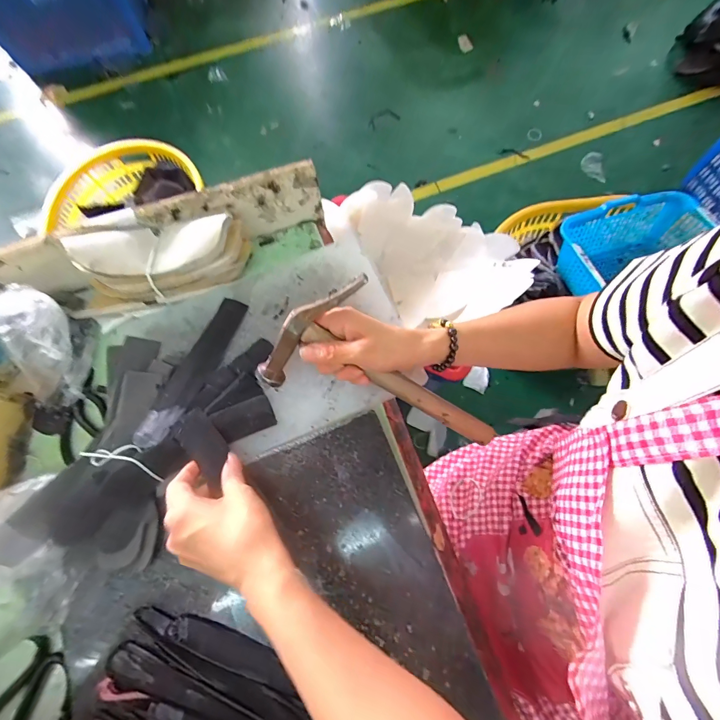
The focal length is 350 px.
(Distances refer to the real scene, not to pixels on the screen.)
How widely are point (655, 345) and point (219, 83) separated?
5.998 feet

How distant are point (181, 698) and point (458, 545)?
30.3 cm

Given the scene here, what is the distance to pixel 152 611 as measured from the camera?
0.31 metres

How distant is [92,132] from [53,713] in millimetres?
2099

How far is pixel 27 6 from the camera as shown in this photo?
50.64 inches

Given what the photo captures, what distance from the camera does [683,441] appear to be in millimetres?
197

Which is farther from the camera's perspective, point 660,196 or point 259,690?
point 660,196

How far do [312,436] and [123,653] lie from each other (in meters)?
0.24

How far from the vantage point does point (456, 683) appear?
0.30 m

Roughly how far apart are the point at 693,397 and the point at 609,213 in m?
0.93

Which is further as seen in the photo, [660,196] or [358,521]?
[660,196]

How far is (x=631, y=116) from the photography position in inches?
58.72

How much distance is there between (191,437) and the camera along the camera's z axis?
0.35 m

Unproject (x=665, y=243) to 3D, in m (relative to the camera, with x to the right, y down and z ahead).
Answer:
(0.831, -0.317, 0.964)

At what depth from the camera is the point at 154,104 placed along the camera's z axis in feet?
4.72

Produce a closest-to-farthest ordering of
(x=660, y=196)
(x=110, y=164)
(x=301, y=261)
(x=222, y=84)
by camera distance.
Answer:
(x=301, y=261) < (x=660, y=196) < (x=110, y=164) < (x=222, y=84)

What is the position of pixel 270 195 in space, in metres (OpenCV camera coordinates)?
(-0.102, -0.189, 0.407)

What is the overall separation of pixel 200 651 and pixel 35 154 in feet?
7.05

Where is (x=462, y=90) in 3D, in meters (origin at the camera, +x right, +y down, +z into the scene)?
(0.403, -1.060, 1.394)

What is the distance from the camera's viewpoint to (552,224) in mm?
1043

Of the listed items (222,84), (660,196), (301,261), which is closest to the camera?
(301,261)

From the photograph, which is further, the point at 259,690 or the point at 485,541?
the point at 485,541

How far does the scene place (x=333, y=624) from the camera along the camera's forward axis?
0.24 meters
